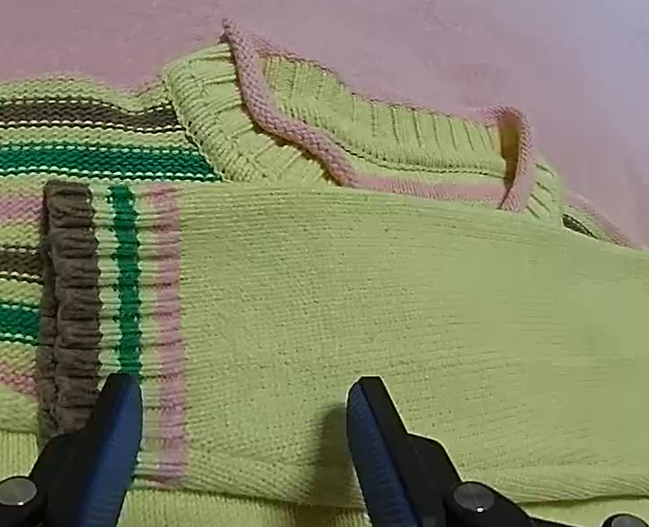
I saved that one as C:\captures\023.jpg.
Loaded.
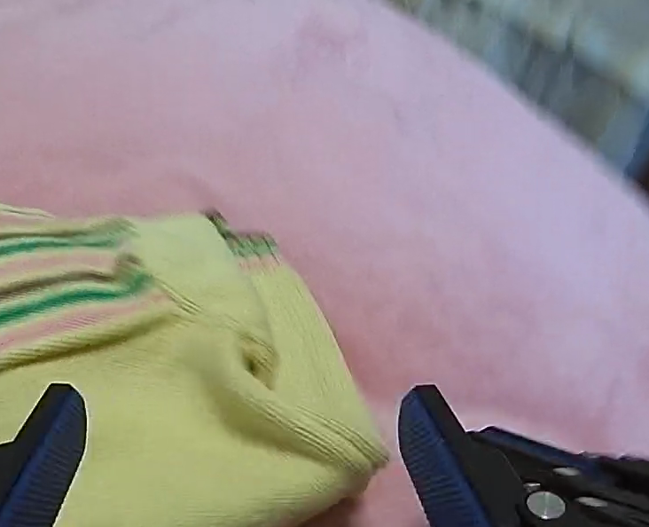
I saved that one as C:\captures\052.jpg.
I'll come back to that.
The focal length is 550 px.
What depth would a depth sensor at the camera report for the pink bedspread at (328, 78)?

approx. 510 mm

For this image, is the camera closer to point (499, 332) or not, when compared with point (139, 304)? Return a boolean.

false

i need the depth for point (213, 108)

approx. 425 mm

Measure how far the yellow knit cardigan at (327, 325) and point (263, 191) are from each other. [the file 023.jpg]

approx. 38 mm

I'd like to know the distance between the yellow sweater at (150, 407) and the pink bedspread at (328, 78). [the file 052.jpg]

approx. 403 mm

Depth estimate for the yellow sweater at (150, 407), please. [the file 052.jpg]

approx. 187 mm

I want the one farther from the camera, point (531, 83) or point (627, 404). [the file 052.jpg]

point (531, 83)

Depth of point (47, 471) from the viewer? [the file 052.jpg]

approx. 82 mm

